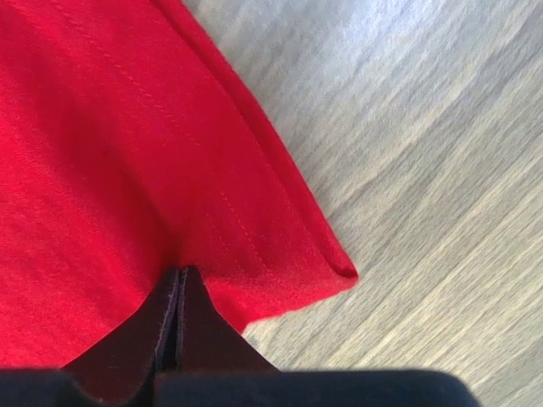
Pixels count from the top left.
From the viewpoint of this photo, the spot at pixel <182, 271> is 6 inches away.
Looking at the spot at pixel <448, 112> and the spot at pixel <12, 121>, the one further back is the spot at pixel <448, 112>.
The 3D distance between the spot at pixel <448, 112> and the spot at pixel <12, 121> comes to 4 inches.
